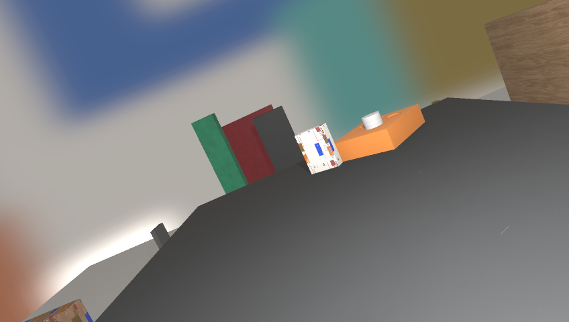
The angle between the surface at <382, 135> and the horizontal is 90 deg.
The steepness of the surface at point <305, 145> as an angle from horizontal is 90 deg.
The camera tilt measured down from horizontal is 9 deg.
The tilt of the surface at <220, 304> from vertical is 90 deg.
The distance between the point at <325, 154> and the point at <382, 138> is 17 cm.
